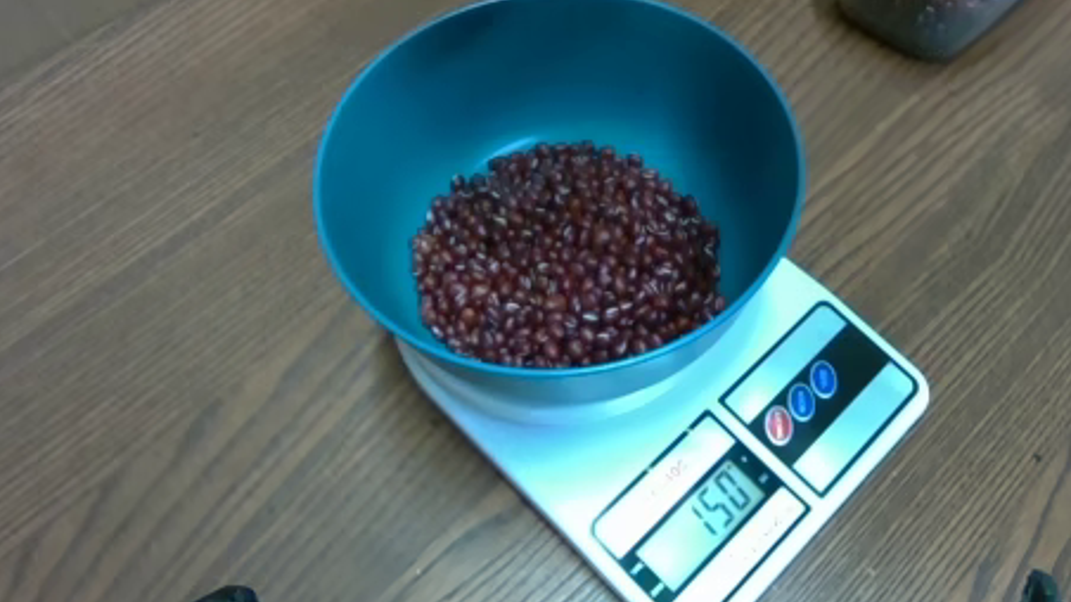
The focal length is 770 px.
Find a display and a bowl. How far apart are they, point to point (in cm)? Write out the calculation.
Display: at (726, 498), depth ≈ 29.7 cm
Bowl: at (546, 65), depth ≈ 32.0 cm
Gap in the image plane ≈ 19.1 cm
Depth gap = 32.0 - 29.7 = 2.3 cm
Total distance = √(gap in the image plane² + depth gap²) = √(19.1² + 2.3²) = 19.2 cm
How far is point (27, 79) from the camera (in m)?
0.423
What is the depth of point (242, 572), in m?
0.300
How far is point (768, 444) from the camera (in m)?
0.306
